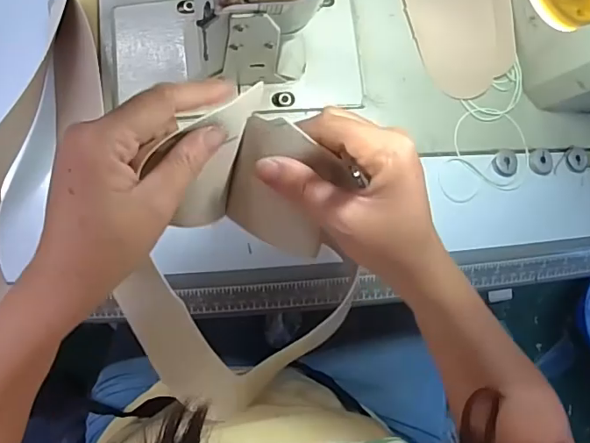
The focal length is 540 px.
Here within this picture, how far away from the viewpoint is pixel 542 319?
1.243 meters

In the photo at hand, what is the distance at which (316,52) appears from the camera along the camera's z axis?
418mm

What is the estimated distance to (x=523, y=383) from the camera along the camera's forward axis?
13.24 inches

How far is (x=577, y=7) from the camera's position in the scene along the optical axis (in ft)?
0.552

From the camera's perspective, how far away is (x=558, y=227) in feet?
1.468

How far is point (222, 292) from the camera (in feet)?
1.362

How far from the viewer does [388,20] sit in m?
0.435

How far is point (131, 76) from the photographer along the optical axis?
40.2 centimetres
